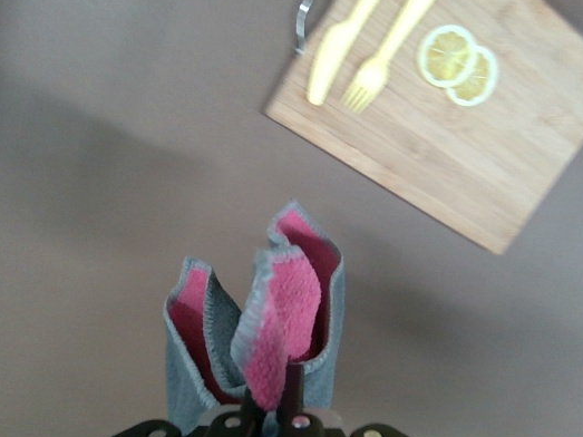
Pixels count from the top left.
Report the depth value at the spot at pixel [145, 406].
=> 0.515 m
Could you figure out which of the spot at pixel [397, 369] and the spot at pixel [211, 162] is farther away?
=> the spot at pixel [397, 369]
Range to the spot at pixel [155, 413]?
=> 0.520 m
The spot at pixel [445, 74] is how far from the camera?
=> 0.442 m
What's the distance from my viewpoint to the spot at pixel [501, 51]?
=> 0.446 m
